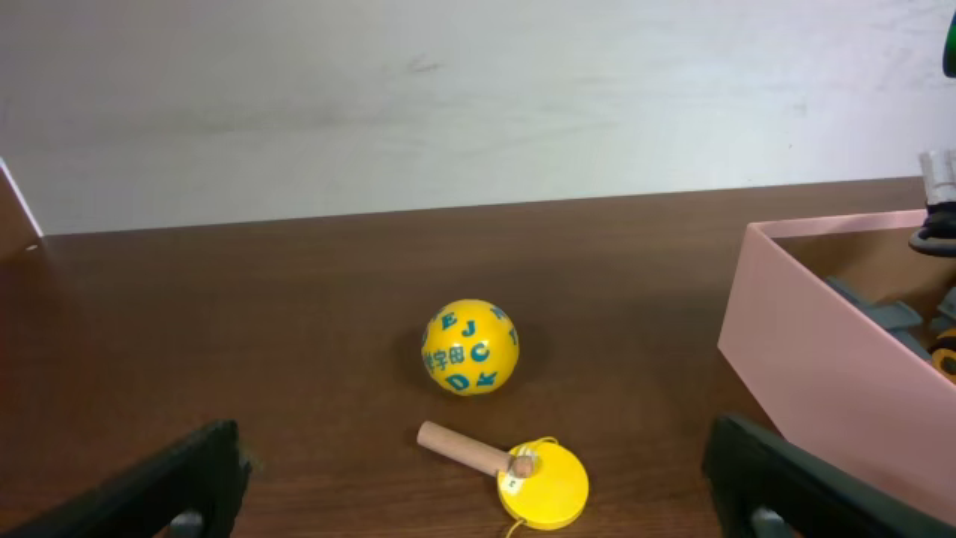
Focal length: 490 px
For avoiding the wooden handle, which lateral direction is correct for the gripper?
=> Right
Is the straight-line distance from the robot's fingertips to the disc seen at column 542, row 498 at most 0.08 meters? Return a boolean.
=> False
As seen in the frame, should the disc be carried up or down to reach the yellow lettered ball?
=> Up
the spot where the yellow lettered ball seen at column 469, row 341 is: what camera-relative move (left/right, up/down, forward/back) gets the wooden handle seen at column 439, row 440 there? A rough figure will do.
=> Right by 0.02 meters / up by 0.06 meters / forward by 0.01 meters
